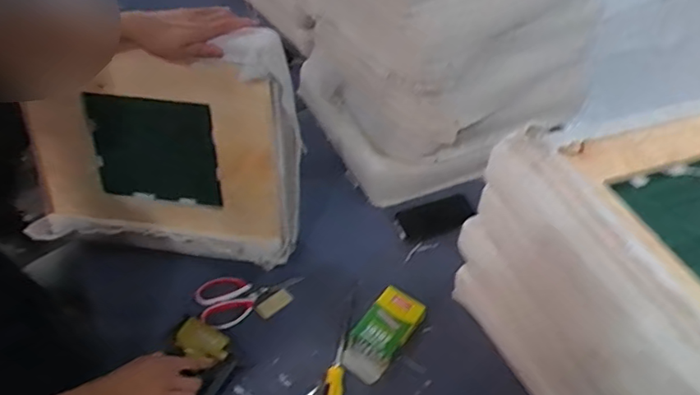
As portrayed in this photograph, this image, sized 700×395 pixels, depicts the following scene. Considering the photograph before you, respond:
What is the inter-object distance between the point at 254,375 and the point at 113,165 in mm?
474

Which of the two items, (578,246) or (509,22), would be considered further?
(509,22)

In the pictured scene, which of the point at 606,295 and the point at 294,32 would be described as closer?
the point at 606,295

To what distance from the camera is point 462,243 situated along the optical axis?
979mm

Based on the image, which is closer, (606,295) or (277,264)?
(606,295)

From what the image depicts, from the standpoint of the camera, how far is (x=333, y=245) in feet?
3.520

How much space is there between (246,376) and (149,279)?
30.7 centimetres

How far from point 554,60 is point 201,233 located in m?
0.795

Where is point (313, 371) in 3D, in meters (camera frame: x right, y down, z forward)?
(-0.062, 0.295, 0.949)

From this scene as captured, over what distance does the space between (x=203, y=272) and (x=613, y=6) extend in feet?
5.889

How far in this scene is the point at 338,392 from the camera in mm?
908

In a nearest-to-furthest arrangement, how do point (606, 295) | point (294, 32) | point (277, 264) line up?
point (606, 295) → point (277, 264) → point (294, 32)

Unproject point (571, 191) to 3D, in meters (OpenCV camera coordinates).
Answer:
(0.278, -0.008, 0.704)

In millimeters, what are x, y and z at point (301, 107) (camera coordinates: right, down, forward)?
(-124, -229, 1424)

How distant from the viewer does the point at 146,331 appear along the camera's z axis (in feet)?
3.527

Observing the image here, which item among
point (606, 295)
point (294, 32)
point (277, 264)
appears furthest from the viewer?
point (294, 32)

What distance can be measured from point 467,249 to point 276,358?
0.380 metres

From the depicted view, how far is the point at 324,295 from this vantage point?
103.0 centimetres

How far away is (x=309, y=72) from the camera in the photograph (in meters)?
1.450

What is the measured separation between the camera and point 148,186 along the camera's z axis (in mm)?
1104

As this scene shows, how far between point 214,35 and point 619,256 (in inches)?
25.88

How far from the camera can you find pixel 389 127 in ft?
3.640

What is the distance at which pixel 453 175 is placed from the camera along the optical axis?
3.896 ft
